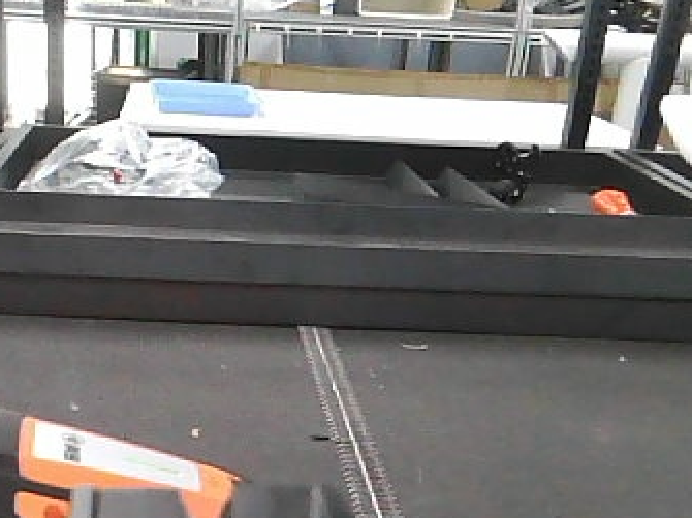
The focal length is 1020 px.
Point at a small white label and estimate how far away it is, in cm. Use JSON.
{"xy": [60, 442], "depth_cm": 32.3}
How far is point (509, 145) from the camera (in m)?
1.816
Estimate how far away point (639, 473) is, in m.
0.693
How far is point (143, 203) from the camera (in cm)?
114.7
